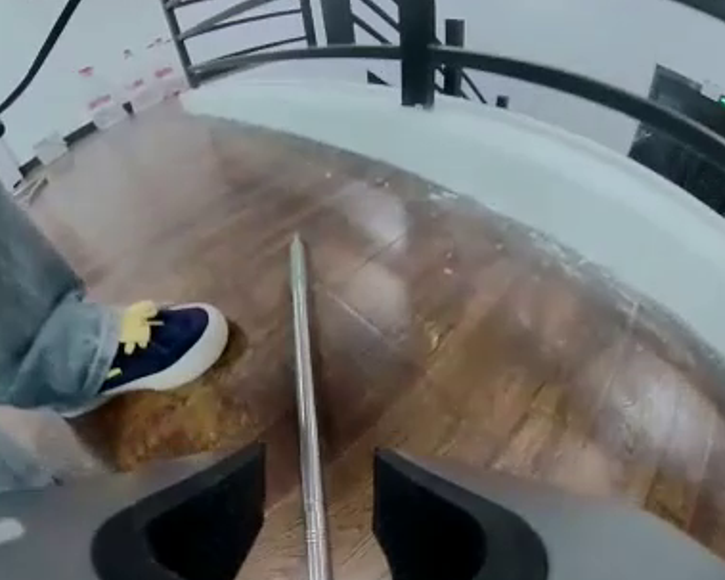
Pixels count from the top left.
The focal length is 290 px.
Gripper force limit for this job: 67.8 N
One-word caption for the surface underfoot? Floor
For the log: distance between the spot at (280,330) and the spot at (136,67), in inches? 107.9 in
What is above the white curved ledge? a dark railing
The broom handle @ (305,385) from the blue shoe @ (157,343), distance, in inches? 6.4 in
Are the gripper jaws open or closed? open
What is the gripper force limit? 67.8 N
